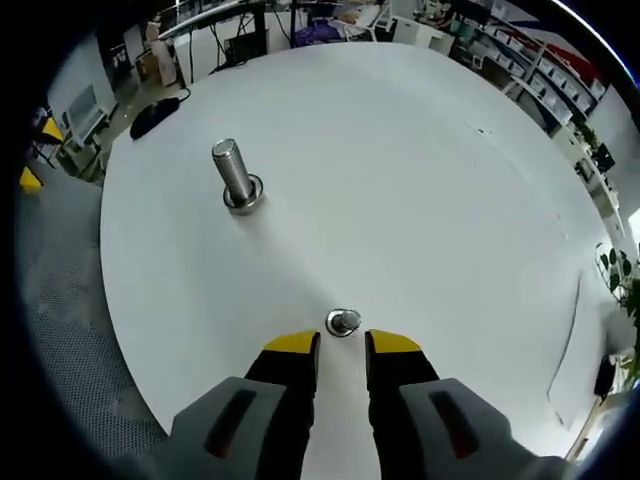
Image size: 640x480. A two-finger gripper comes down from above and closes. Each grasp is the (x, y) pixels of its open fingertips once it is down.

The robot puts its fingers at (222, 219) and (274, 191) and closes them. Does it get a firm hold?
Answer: No

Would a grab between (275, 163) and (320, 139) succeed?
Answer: No

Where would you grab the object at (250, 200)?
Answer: [[212, 188], [259, 164]]

